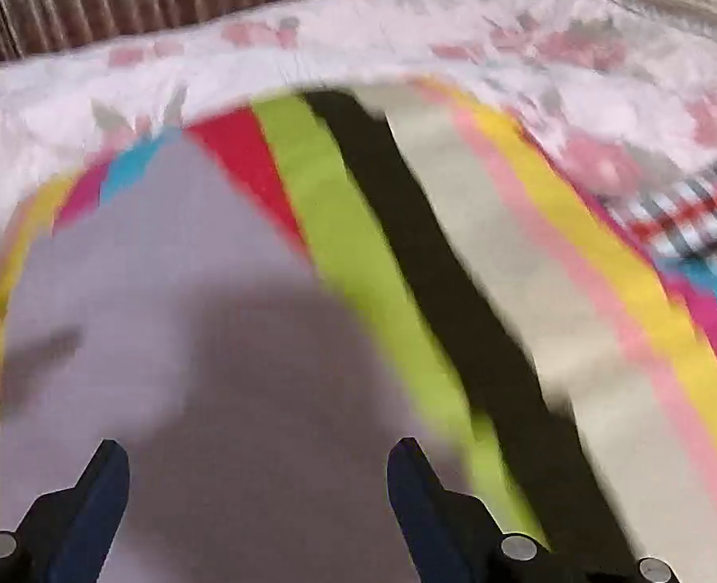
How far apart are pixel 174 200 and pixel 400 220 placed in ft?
0.459

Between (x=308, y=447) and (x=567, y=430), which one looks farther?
(x=567, y=430)

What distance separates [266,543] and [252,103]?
38.0cm

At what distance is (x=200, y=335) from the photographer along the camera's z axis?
8.95 inches

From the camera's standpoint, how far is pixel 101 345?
0.225 m

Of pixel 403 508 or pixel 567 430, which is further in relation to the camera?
pixel 567 430

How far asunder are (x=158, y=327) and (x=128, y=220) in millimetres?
85

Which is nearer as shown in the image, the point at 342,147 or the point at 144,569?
the point at 144,569

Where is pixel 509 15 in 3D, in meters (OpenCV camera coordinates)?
(0.407, -0.685, 1.069)

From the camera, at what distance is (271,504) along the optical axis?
7.02 inches

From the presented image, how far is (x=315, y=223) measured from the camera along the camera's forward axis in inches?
11.97

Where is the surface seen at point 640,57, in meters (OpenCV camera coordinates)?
(0.591, -0.470, 0.803)

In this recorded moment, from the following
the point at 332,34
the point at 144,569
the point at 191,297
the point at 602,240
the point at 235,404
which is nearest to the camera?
the point at 144,569

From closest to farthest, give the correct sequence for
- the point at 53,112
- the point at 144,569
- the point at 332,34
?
the point at 144,569
the point at 53,112
the point at 332,34

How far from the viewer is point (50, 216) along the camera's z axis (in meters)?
0.333

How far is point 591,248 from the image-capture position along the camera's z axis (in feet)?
1.050

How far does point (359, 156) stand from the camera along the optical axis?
1.134 ft

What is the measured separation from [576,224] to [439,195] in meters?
0.105

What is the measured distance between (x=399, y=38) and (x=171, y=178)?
2.673ft

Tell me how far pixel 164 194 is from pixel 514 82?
67.2 centimetres

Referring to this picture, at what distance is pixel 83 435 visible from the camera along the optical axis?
0.195 meters

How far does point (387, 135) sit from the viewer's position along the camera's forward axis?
0.363 metres

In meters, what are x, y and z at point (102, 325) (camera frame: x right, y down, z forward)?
(-0.132, 0.016, 0.232)
